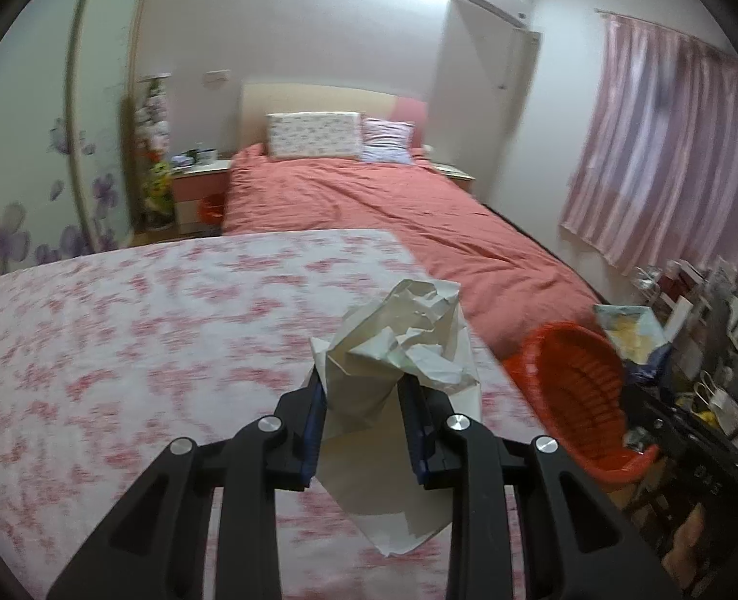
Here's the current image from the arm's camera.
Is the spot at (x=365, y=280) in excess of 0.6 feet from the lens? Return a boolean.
True

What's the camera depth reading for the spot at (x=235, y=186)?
Estimated at 4.4 feet.

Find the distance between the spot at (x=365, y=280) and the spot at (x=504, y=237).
Looks like 3.9 feet.

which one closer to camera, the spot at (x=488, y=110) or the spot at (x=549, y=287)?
The spot at (x=549, y=287) is nearer.

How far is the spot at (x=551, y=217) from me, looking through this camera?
7.7 feet.

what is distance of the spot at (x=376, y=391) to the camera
About 0.4 feet from the camera.

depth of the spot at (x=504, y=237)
Roughly 4.4 feet.

